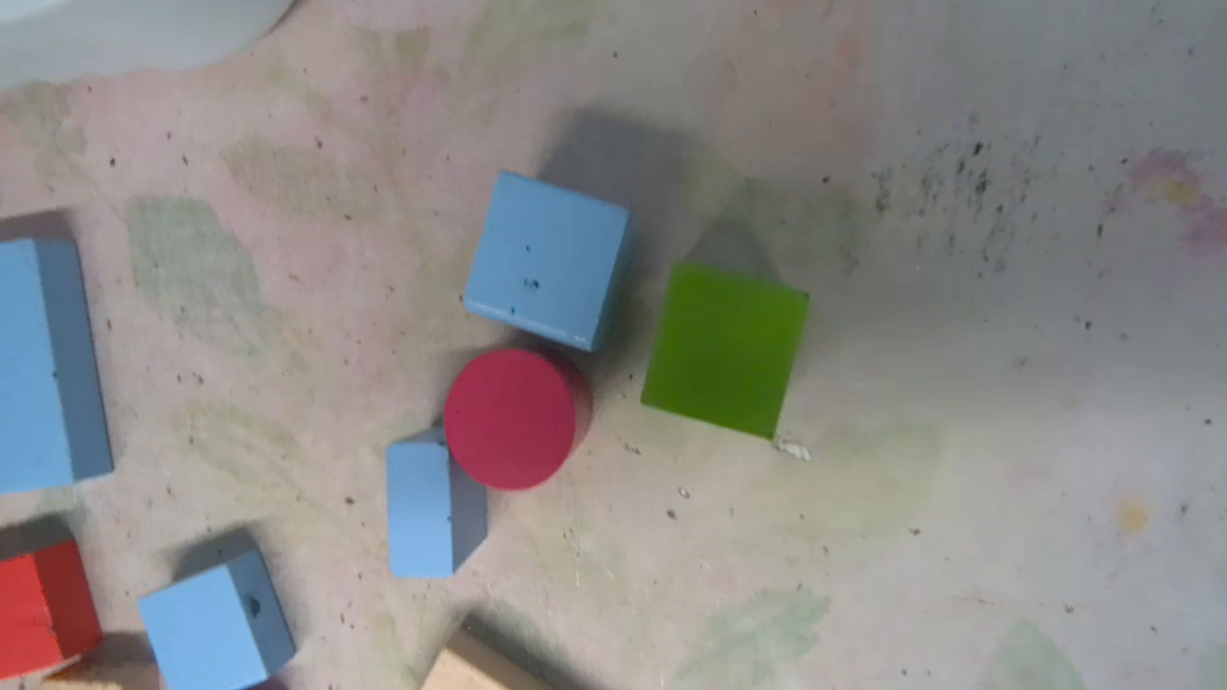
(1) From the camera, which is not to the right of the other, the green cube @ (724, 350) or the long brick @ (25, 366)?
Solution: The long brick
(2) When shrinking the frame from the left edge only, which survives the crop longest, the long brick @ (25, 366) or the red cylinder @ (511, 419)?
Solution: The red cylinder
